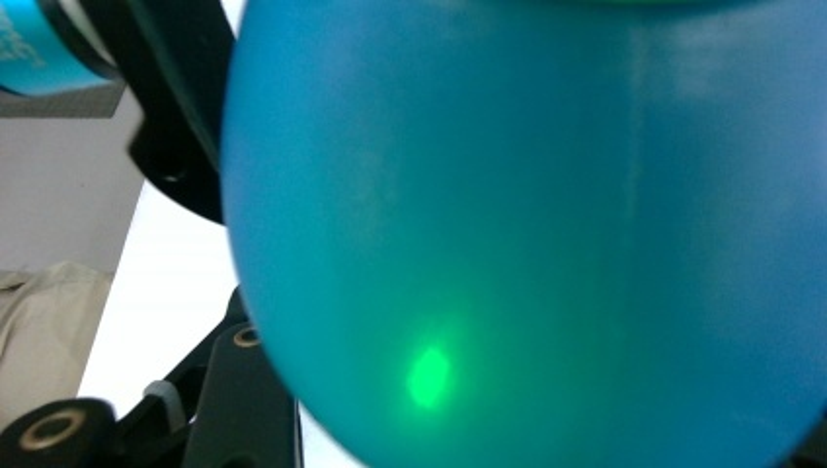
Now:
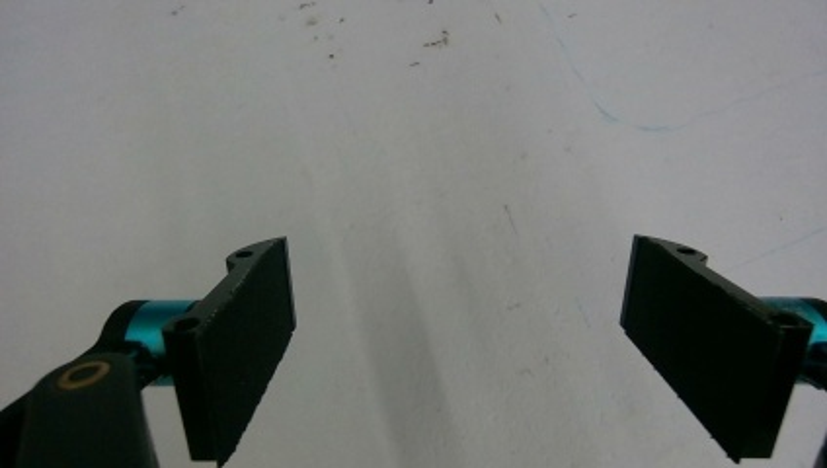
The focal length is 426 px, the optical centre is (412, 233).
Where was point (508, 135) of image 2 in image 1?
out of view
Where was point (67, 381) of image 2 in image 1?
on the gripper
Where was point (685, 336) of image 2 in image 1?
on the gripper
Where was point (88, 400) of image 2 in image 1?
on the gripper
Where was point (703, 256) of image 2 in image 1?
on the gripper
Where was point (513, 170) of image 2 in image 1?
out of view
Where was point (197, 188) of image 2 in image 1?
out of view
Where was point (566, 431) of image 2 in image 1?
out of view
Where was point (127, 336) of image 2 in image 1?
on the gripper
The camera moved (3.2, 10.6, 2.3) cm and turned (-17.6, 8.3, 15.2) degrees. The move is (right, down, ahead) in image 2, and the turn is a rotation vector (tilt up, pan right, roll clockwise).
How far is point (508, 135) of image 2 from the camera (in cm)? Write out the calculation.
Match in image 1: out of view, so can't triangulate
Depth ≈ 20.4 cm
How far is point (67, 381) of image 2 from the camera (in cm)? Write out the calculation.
Match in image 1: it moves with the camera, so can't triangulate
Depth ≈ 5.7 cm
